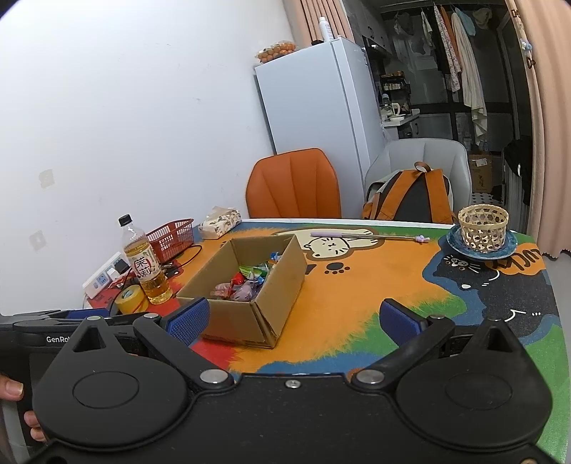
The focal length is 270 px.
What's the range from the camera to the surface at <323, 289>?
50.0 cm

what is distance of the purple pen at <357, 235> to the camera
65.6 cm

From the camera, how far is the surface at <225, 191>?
124.6 cm

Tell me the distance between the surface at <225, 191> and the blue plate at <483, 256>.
111.1 cm

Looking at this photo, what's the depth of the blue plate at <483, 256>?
39.9 cm

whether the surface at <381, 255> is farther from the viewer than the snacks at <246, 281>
yep

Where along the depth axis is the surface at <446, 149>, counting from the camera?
85.0 cm

